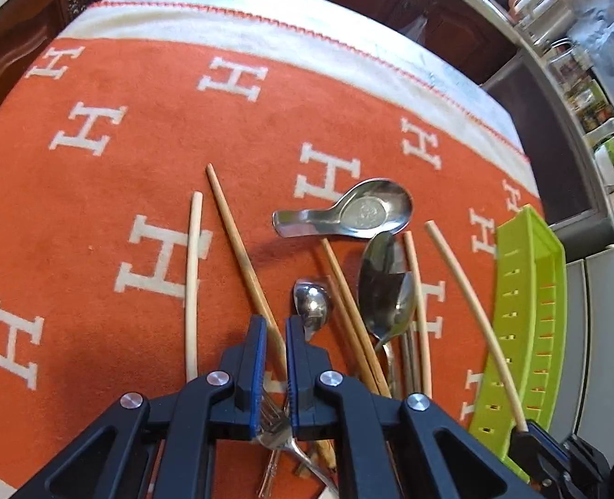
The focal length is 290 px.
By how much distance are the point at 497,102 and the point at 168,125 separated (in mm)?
1008

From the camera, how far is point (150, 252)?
13.6 centimetres

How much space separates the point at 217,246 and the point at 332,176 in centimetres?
9.1

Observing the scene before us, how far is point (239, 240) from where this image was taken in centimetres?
15.2

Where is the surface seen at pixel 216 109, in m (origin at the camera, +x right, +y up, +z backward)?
(-0.061, 0.097, -0.172)

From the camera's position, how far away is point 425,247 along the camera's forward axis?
0.21m

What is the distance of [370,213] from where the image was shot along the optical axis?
18.7 cm

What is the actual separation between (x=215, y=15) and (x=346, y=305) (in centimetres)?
29.0

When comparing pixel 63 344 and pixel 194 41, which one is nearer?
pixel 63 344

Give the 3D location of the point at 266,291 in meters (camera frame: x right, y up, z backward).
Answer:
(-0.022, -0.023, -0.155)

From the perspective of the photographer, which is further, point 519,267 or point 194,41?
point 519,267

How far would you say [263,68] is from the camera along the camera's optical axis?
197mm

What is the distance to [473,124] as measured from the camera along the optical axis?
30.1 cm

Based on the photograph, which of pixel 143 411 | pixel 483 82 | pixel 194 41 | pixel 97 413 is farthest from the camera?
pixel 483 82

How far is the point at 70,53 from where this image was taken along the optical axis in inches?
5.38

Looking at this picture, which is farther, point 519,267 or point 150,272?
point 519,267

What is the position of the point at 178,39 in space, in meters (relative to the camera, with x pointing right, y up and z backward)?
(-0.106, 0.182, -0.178)

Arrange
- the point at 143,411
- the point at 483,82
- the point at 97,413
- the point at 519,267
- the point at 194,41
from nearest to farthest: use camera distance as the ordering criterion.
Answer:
the point at 143,411
the point at 97,413
the point at 194,41
the point at 519,267
the point at 483,82

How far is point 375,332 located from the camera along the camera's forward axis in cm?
16.5

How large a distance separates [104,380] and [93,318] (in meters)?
0.03

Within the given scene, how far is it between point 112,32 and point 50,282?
0.23 metres

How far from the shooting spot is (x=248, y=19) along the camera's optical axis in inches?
8.37

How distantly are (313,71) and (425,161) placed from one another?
0.418 ft
